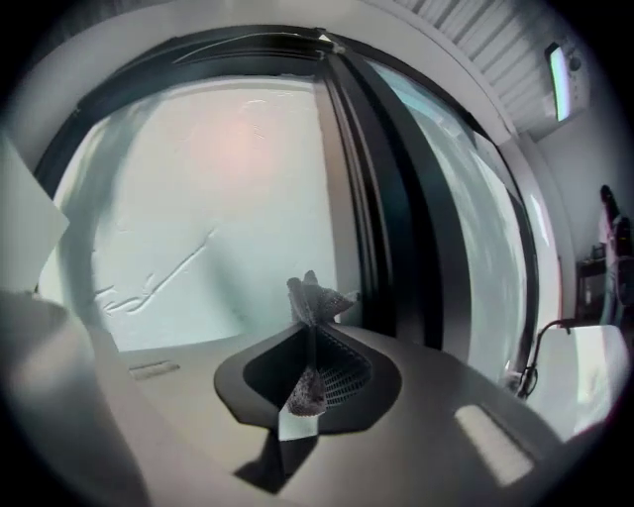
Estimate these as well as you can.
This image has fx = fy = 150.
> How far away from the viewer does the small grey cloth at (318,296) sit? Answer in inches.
4.2 inches
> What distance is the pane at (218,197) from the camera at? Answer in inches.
6.5 inches
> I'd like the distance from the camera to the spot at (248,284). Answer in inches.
6.1 inches
